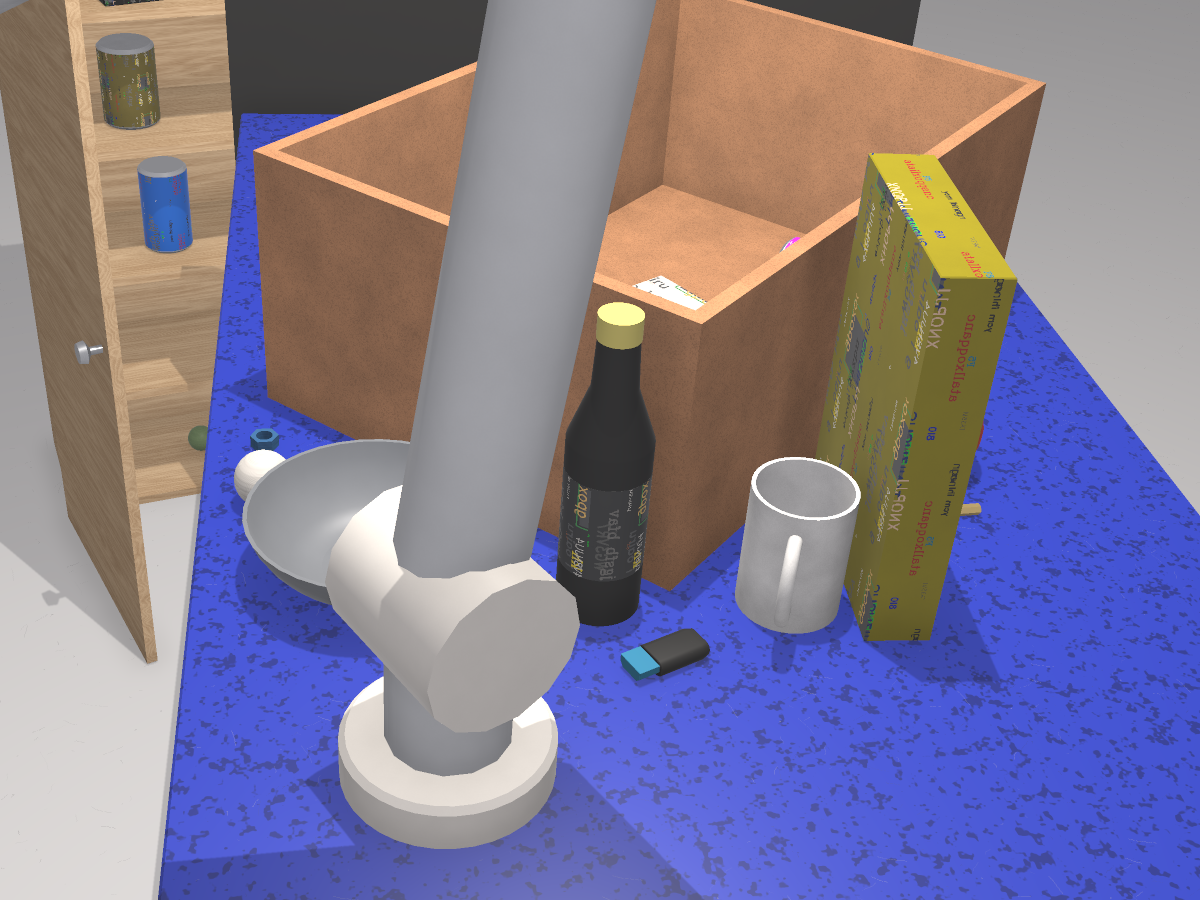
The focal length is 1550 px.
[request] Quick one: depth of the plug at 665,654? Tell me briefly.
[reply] Depth: 1.04 m.
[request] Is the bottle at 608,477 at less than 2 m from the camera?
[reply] yes
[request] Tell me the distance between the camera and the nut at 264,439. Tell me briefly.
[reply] 1.24 m, roughly.
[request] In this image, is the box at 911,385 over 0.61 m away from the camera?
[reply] yes
